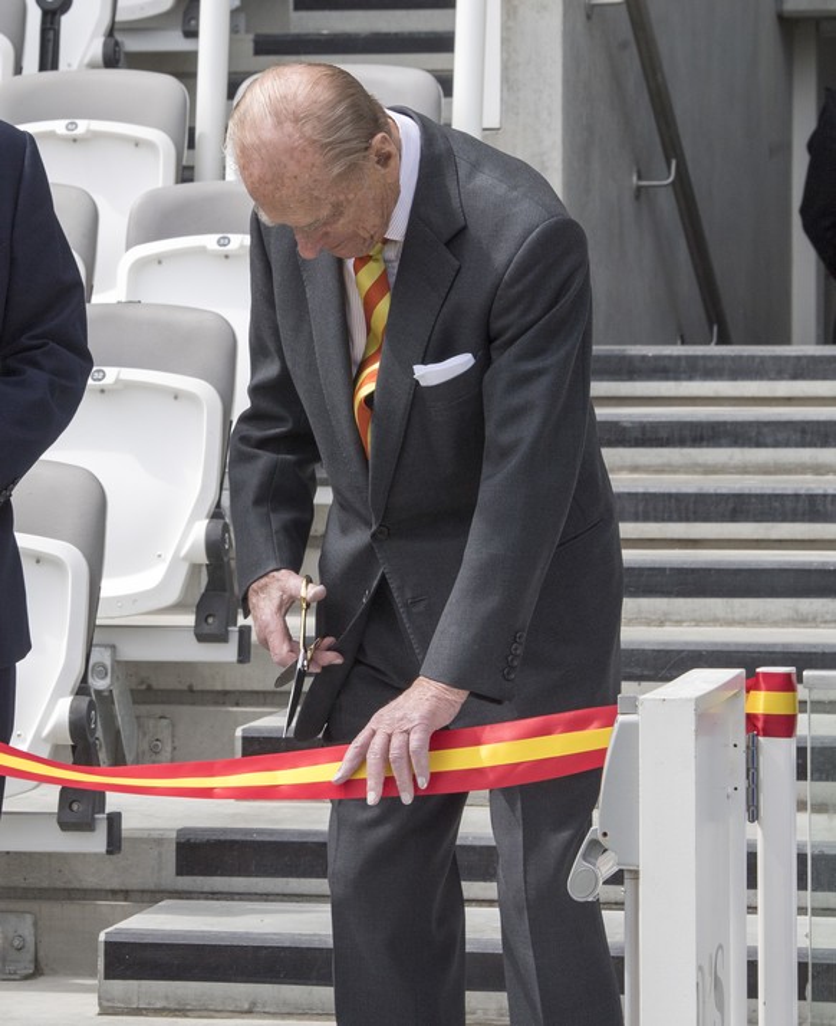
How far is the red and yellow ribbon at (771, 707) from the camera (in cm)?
320.9
